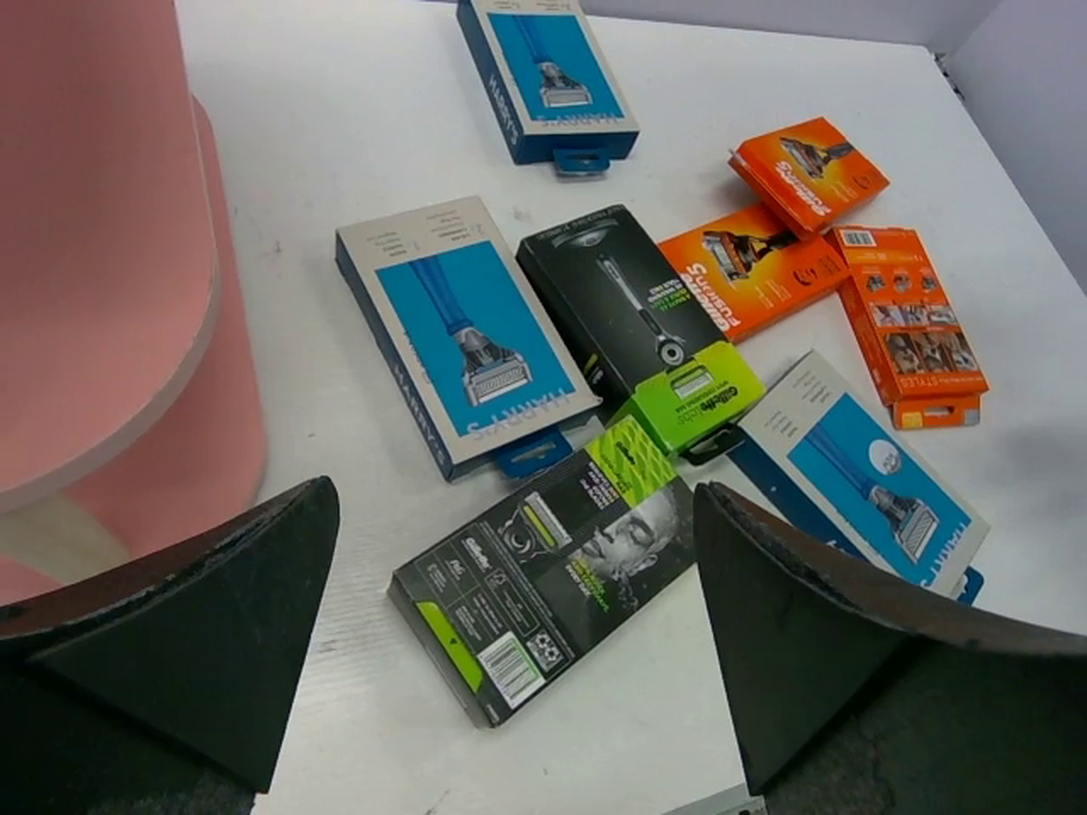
(1) In the picture, is the black-lime pack at column 534, row 581 further left or further right than the orange pack at column 802, row 168?
Solution: left
(2) Going by the photo, to move the orange cardboard razor box at column 919, row 355 to where the blue pack at column 561, row 106 is, would you go right or left?
Solution: left
(3) I need the image direction: is the black-lime pack at column 534, row 581 up or down from the orange pack at column 802, row 168 in this shot?
Solution: down
